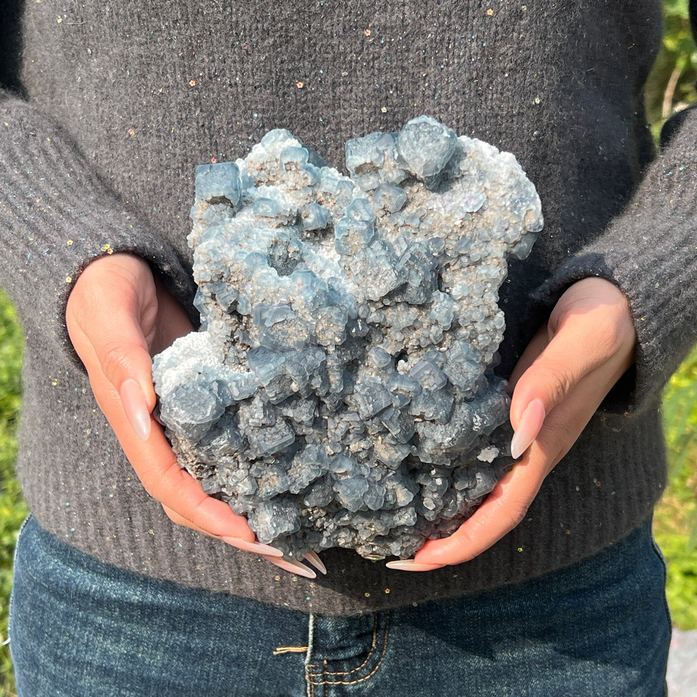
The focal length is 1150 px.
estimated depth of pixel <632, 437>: 60 centimeters
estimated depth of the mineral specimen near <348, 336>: 49 centimeters
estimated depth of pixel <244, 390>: 49 centimeters
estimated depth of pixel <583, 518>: 58 centimeters
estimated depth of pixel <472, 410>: 49 centimeters
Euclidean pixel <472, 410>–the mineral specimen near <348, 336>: 6 centimeters
